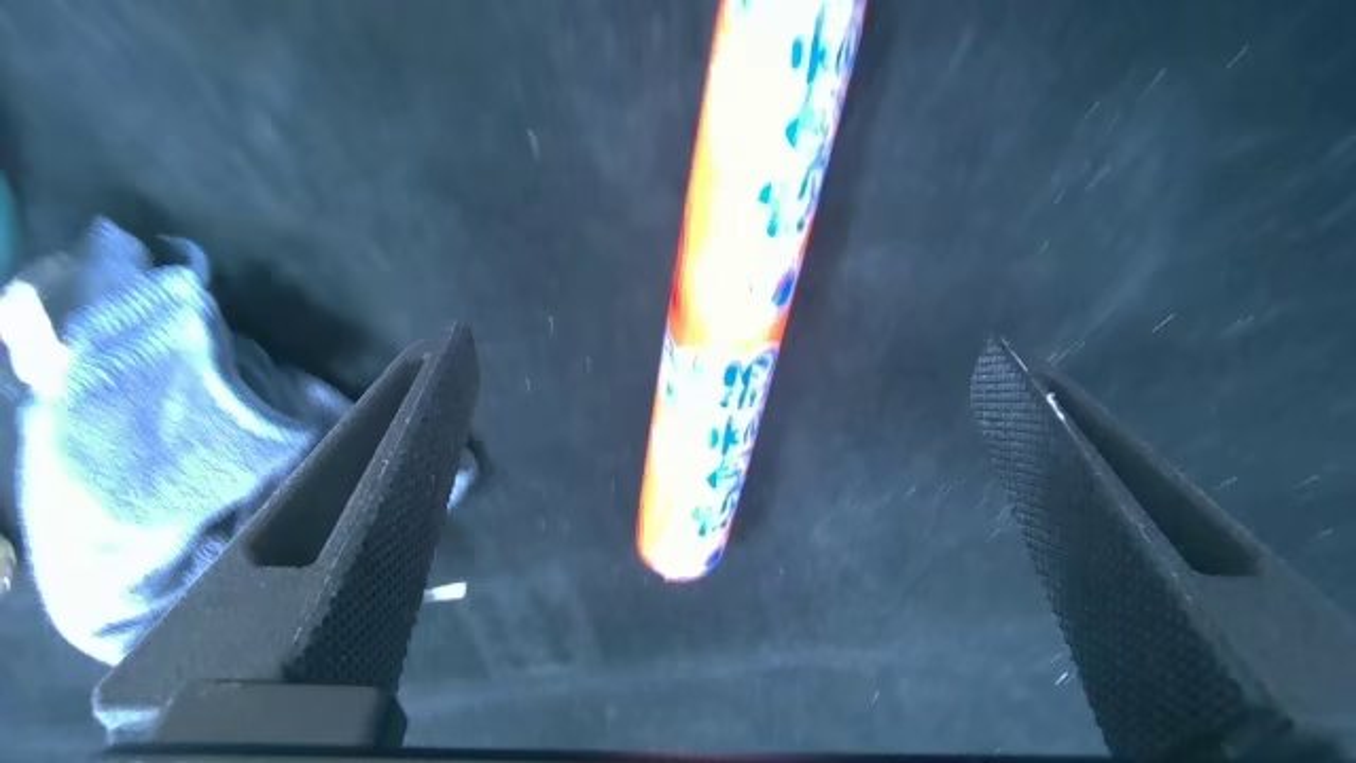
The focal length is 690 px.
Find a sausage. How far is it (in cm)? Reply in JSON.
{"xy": [755, 276], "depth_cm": 14.8}
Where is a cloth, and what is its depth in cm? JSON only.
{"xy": [128, 488], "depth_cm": 17.6}
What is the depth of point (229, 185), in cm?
18.1
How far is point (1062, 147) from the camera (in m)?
0.145
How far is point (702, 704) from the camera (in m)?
0.277
